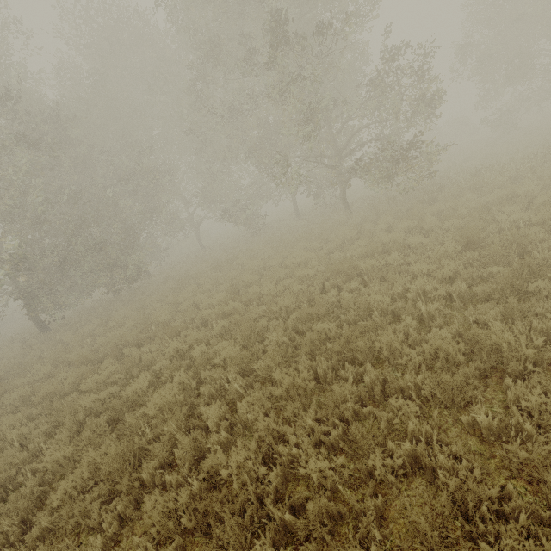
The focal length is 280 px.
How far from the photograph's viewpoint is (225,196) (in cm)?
2184

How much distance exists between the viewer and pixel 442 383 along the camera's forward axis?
3.55m

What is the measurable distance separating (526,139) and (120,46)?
25.8m

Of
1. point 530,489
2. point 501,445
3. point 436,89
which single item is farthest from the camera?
point 436,89

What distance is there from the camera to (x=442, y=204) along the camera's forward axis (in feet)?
36.6

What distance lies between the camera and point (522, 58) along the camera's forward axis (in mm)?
16609

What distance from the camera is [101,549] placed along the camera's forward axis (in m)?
3.40

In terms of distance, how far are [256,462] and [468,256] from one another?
20.4 ft

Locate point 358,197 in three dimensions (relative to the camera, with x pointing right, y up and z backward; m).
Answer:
(5.56, 5.22, -18.45)

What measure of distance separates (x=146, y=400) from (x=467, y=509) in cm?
592

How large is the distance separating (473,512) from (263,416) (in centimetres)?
255

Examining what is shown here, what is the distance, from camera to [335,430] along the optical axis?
142 inches

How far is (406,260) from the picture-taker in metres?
7.68

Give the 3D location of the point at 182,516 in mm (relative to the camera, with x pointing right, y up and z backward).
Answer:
(-1132, -2943, -3369)

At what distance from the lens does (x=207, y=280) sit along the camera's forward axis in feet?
43.8

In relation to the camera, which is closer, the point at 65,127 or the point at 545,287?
the point at 545,287

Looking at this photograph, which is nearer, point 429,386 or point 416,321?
point 429,386

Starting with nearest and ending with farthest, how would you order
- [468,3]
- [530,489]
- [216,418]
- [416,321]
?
[530,489] → [216,418] → [416,321] → [468,3]

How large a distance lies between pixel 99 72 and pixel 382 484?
24090 mm

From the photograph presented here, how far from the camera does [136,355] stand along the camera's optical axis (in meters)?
8.43

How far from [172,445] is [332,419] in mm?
2729

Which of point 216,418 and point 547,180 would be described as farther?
point 547,180

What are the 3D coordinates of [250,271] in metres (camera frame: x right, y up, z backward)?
(-1.16, 0.18, -13.06)
